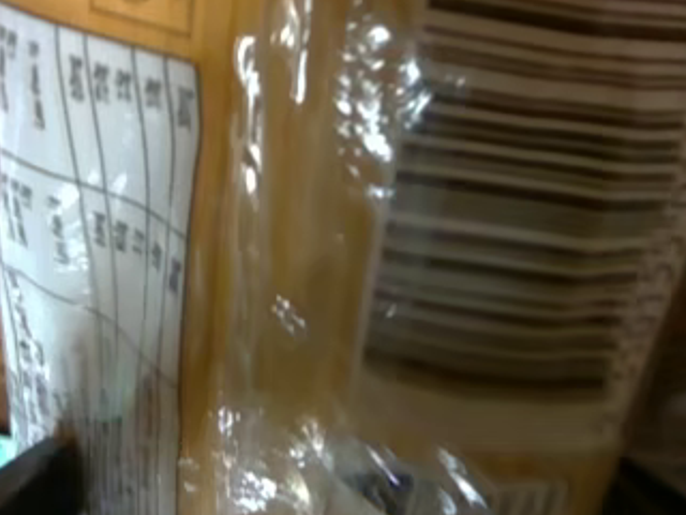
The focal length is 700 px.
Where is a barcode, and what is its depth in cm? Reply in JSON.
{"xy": [577, 63], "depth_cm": 4.9}
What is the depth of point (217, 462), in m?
0.071
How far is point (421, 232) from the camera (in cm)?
5.4
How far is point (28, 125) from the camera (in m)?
0.068
